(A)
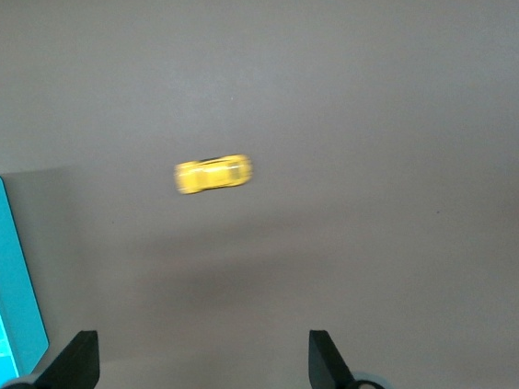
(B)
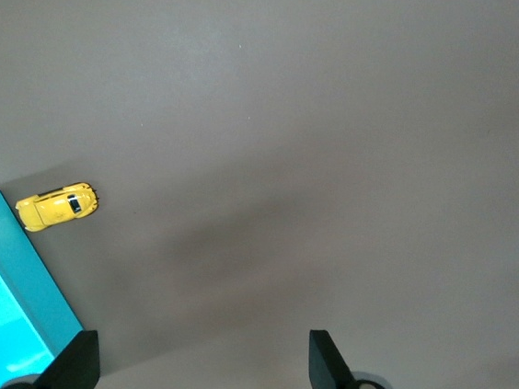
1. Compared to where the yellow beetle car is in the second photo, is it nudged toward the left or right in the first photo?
right
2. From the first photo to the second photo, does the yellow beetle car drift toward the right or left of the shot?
left
